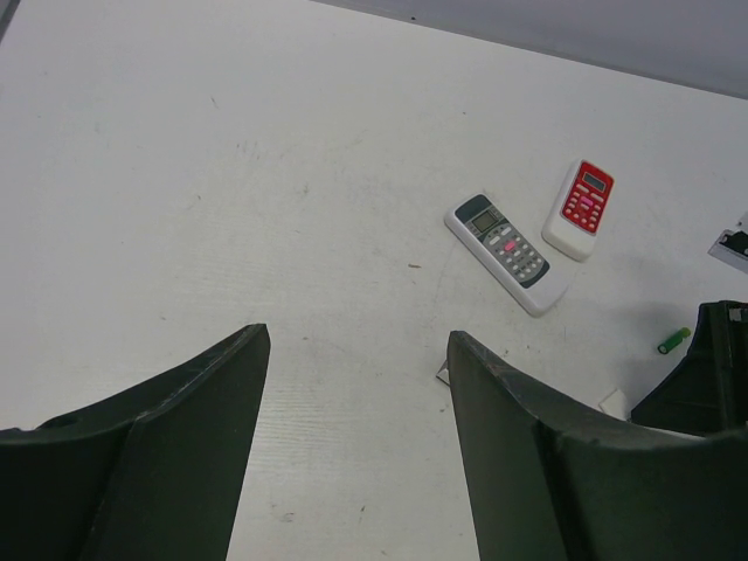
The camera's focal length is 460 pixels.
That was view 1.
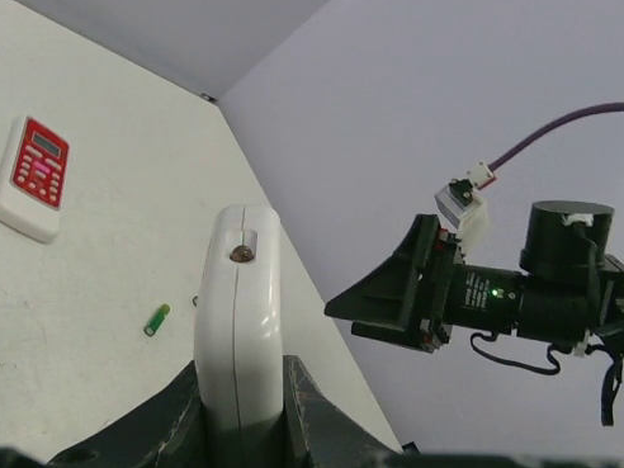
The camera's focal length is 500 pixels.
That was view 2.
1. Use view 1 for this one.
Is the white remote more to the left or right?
right
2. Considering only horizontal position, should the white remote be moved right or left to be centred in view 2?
right
